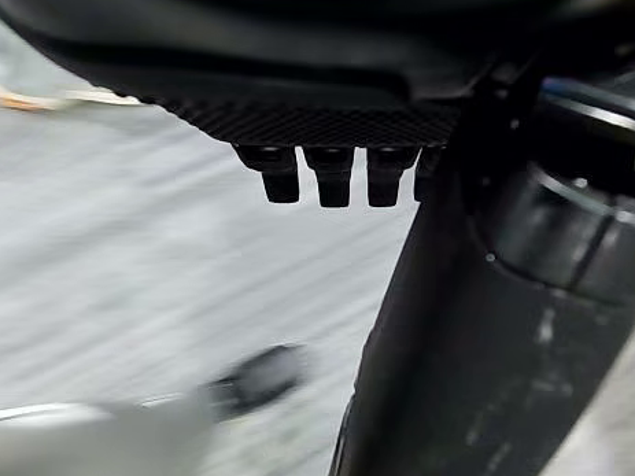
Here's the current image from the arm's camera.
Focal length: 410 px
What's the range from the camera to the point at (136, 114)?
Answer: Around 67.9 cm.
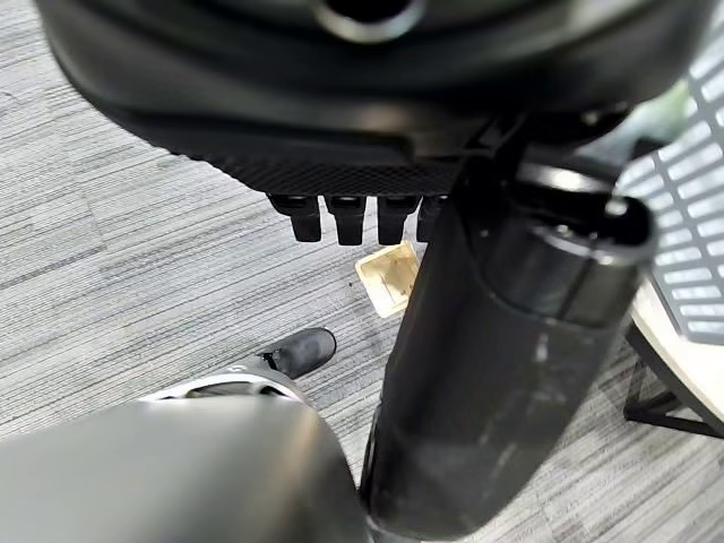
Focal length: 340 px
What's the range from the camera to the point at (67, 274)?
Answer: Around 54.1 cm.
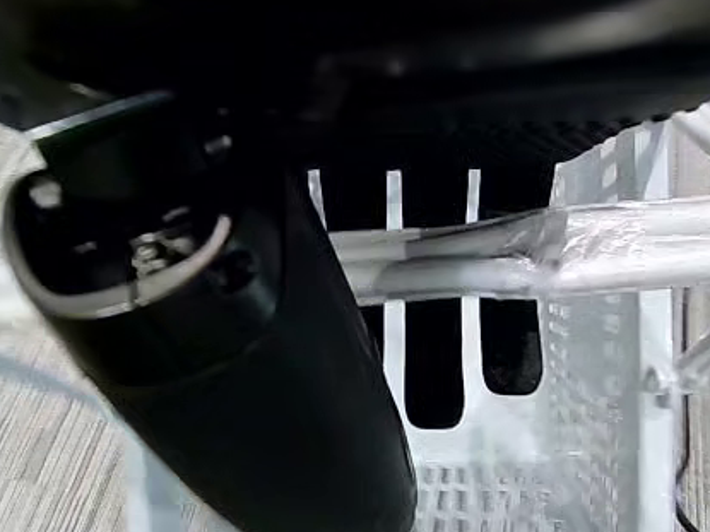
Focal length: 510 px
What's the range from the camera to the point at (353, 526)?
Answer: Around 8.2 cm.
